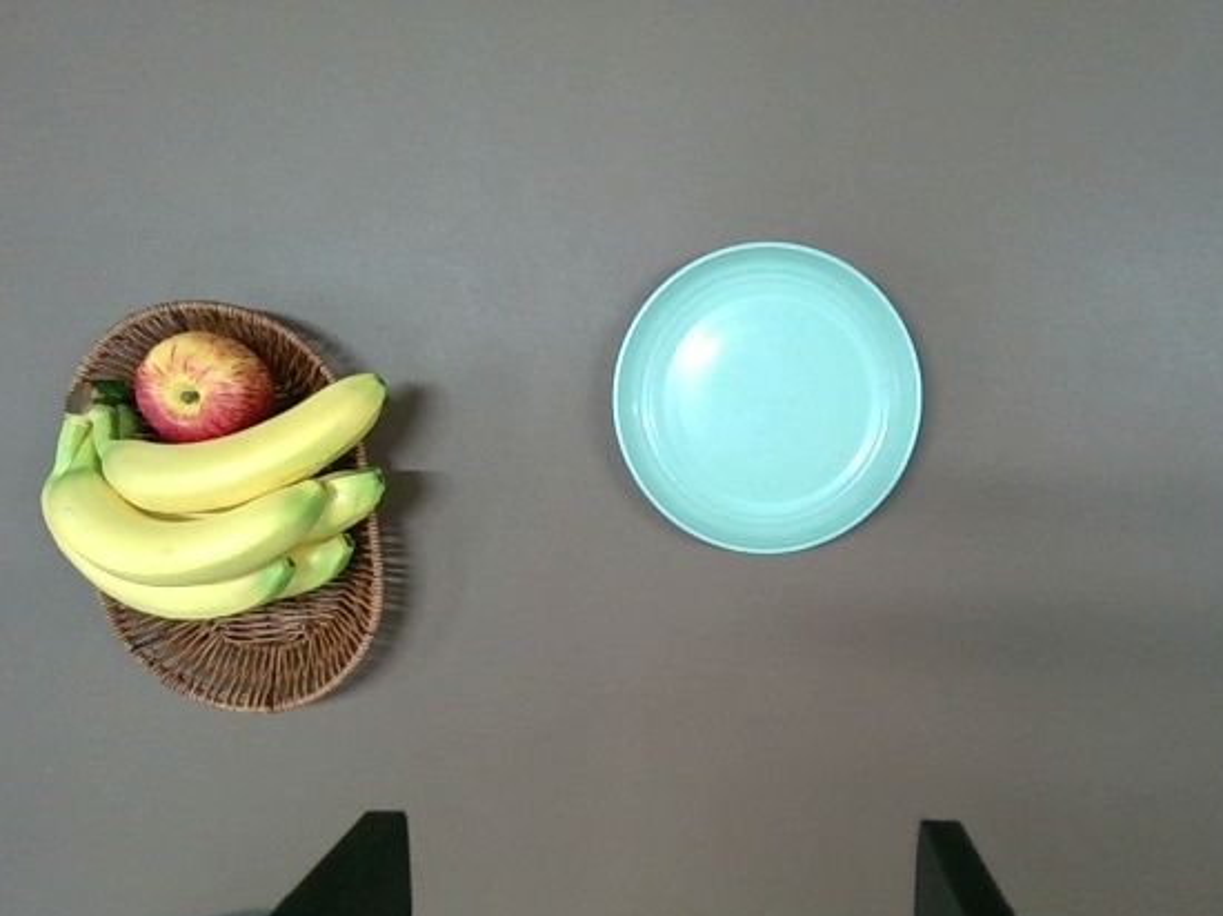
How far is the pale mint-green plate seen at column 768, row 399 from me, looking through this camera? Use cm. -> 57 centimeters
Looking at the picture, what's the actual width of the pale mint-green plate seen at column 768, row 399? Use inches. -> 8 inches
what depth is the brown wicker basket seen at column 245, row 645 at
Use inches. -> 24 inches
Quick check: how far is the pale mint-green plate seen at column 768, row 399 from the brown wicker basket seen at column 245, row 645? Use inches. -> 16 inches
